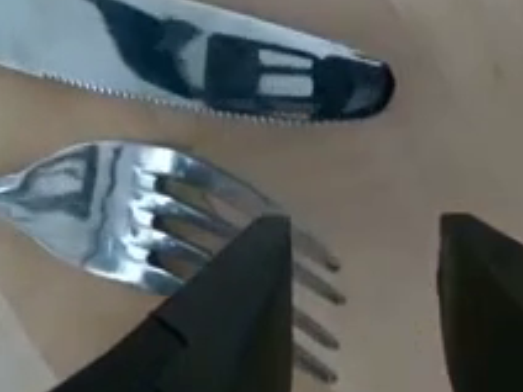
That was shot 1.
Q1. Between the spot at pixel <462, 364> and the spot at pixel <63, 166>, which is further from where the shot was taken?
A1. spot at pixel <63, 166>

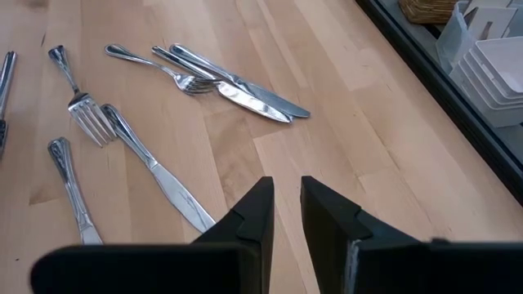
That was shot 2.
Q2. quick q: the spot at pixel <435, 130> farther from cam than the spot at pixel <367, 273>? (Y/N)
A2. Y

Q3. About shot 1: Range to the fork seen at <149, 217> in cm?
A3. 15.2

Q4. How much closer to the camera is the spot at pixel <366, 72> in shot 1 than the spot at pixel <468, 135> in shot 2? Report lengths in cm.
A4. 17.2

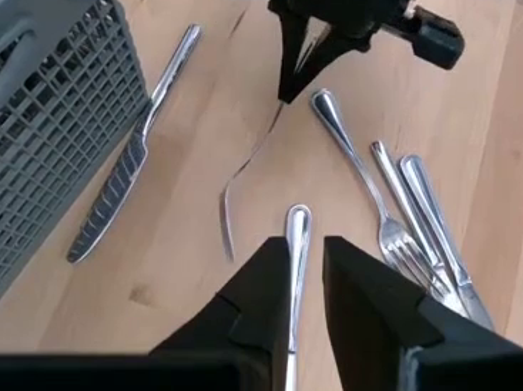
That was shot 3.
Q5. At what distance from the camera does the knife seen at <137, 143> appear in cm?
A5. 37.2

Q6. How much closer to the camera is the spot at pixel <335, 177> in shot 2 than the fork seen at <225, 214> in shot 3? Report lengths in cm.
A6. 8.0

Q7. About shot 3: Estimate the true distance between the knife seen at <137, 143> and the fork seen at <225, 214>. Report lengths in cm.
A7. 9.1

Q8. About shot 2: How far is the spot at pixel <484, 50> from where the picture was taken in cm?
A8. 116.7

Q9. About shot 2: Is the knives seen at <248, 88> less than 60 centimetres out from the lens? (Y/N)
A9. Y

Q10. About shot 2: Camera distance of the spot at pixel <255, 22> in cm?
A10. 41.0

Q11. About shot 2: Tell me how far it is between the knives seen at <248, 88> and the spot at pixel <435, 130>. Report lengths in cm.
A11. 23.2

